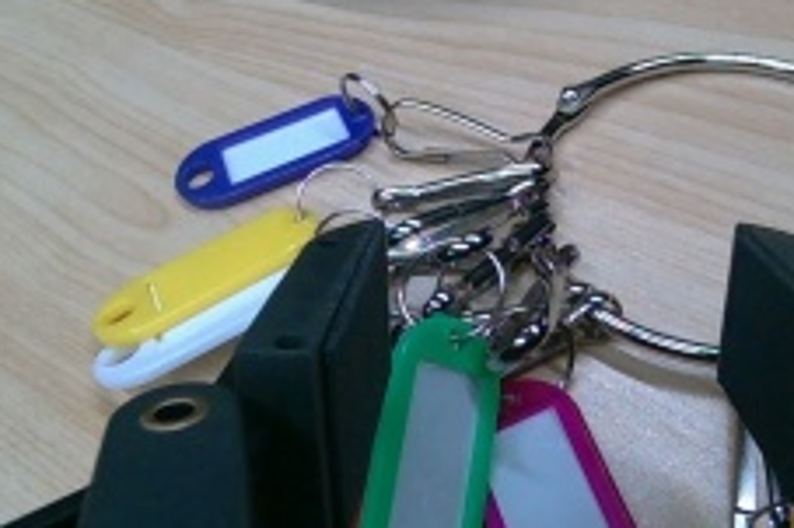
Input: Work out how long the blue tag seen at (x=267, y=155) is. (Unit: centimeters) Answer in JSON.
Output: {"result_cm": 4.7}
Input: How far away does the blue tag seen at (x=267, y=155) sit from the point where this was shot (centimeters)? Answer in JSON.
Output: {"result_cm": 17.4}
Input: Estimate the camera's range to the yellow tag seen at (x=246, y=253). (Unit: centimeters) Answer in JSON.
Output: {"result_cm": 15.1}
